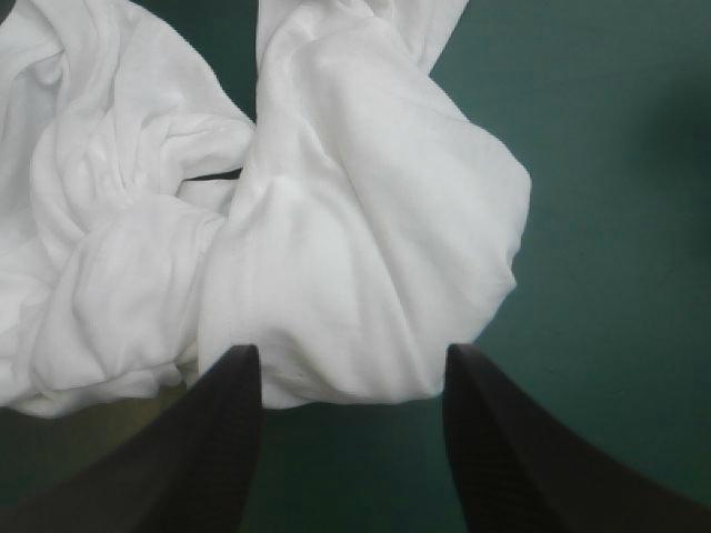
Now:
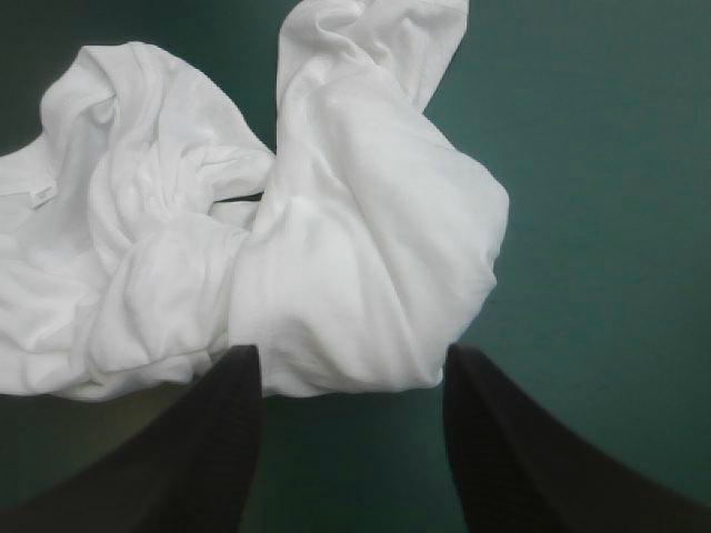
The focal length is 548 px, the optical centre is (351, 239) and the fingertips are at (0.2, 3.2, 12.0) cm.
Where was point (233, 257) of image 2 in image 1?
[204, 252]
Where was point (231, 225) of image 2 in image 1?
[204, 210]
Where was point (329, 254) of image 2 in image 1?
[319, 249]
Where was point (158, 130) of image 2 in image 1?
[114, 94]
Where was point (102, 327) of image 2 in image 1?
[48, 336]
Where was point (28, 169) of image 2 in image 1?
out of view
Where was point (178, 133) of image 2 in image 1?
[138, 98]
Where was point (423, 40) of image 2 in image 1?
out of view
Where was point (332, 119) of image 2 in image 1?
[323, 83]
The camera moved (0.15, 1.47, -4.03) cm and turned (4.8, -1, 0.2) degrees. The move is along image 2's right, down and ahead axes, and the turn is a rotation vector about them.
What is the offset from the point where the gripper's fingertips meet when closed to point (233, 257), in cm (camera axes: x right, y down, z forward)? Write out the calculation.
Same point in image 1: (204, 252)
Lens distortion: small
Without the rotation = (204, 252) rotated by (-4.8, 1, -0.2) degrees = (214, 298)
Disparity in y = 298 - 257 = 41 px
Pixels from centre = 298 - 239 = 59 px
Depth = (focal length * move down - pixels from centre * move ahead) / disparity = (548 * 1.47 - 59 * (-4.03)) / 41 = (805.56 - (-237.77)) / 41 = 1043.33 / 41 = 25.4 cm
Right of the camera = (x - centre x) * depth / focal length = (233 - 351) * 25.4 / 548 = -5.5 cm
Down from the camera = (y - centre y) * depth / focal length = (257 - 239) * 25.4 / 548 = 0.8 cm
Offset = (right, down, depth) - fingertips = (-5.5, 0.8, 25.4) - (0.2, 3.2, 12.0) = (-5.7, -2.4, 13.4) cm
Would the fingertips close on that exact spot? no
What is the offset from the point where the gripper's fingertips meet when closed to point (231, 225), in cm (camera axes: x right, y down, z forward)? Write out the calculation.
Same point in image 1: (204, 210)
Lens distortion: small
Without the rotation = (204, 210) rotated by (-4.8, 1, -0.2) degrees = (214, 256)
Disparity in y = 256 - 225 = 31 px
Pixels from centre = 256 - 239 = 17 px
Depth = (focal length * move down - pixels from centre * move ahead) / disparity = (548 * 1.47 - 17 * (-4.03)) / 31 = (805.56 - (-68.51)) / 31 = 874.07 / 31 = 28.2 cm
Right of the camera = (x - centre x) * depth / focal length = (231 - 351) * 28.2 / 548 = -6.2 cm
Down from the camera = (y - centre y) * depth / focal length = (225 - 239) * 28.2 / 548 = -0.7 cm
Offset = (right, down, depth) - fingertips = (-6.2, -0.7, 28.2) - (0.2, 3.2, 12.0) = (-6.4, -3.9, 16.2) cm
Would the fingertips close on that exact spot? no
